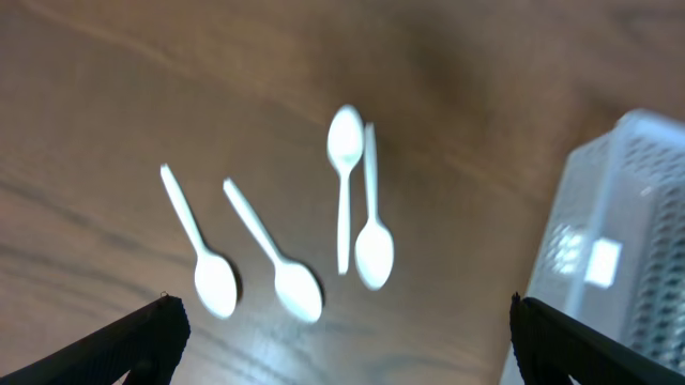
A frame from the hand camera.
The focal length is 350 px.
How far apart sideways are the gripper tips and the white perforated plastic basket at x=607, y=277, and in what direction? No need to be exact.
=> 273mm to the right.
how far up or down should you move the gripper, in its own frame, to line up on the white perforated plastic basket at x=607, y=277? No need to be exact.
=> 164mm down.
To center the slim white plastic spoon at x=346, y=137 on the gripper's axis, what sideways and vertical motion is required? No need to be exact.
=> 1mm to the right / 35mm down.
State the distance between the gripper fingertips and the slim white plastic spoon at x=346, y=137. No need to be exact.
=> 283mm.
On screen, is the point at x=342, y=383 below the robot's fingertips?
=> Yes.
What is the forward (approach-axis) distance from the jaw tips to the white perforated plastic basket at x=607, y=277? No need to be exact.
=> 212mm.
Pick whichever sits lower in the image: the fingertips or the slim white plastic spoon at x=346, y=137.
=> The fingertips.
